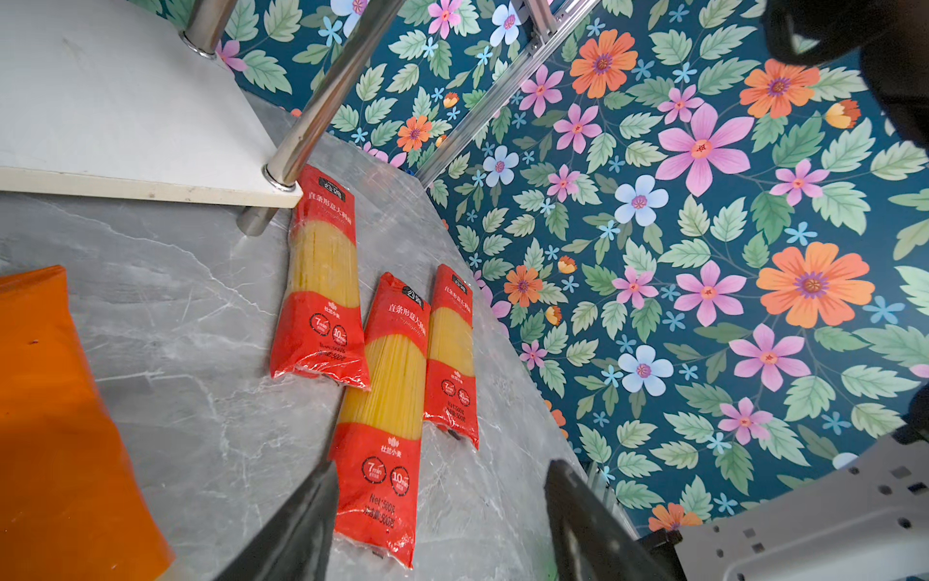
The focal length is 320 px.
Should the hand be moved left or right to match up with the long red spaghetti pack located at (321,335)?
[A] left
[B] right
A
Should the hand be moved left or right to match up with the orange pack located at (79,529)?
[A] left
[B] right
A
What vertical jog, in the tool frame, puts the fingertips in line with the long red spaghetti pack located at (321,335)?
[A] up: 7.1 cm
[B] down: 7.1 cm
B
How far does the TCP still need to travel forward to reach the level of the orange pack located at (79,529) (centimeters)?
1.5 cm
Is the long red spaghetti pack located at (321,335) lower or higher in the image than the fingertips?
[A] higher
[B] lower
A
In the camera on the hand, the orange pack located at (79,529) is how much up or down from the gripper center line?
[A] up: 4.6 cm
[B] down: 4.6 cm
B
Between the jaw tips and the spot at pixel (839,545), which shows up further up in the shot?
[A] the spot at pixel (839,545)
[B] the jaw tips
B
